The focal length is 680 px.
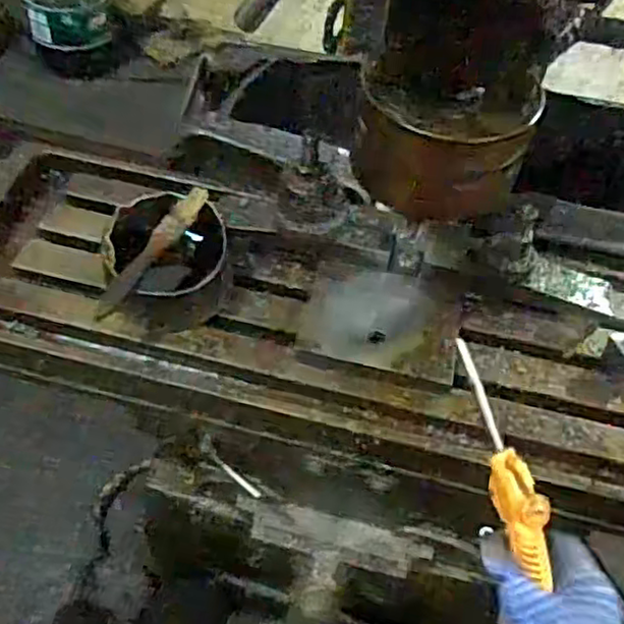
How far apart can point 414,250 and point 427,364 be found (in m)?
0.102

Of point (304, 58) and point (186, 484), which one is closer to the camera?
point (186, 484)

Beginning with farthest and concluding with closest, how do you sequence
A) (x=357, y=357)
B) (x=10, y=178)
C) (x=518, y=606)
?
(x=10, y=178), (x=357, y=357), (x=518, y=606)

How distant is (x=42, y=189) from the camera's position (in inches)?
27.28

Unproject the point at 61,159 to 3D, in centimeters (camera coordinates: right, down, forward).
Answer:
(-26.2, -15.9, 70.3)

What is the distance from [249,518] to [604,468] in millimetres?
326

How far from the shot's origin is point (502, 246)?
58.3cm

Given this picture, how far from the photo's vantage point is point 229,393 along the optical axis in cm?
56.0

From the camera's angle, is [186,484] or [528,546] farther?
[186,484]

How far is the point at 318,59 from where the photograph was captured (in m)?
0.821

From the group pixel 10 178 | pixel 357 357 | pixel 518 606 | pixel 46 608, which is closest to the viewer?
pixel 518 606

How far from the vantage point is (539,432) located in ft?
1.799

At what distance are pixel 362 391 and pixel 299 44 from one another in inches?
54.10

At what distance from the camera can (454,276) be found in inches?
23.12

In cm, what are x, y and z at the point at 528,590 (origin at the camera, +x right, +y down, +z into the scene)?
(14.1, 18.1, 45.3)

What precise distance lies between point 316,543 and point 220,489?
4.36 inches

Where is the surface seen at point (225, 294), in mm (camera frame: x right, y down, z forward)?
(-77, -15, 601)

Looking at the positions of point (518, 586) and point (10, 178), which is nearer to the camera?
point (518, 586)

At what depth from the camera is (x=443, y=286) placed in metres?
0.587

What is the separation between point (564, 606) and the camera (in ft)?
1.466

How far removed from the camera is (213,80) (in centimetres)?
86.4

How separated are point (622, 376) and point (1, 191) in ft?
1.941

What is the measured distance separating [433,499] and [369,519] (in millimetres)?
64
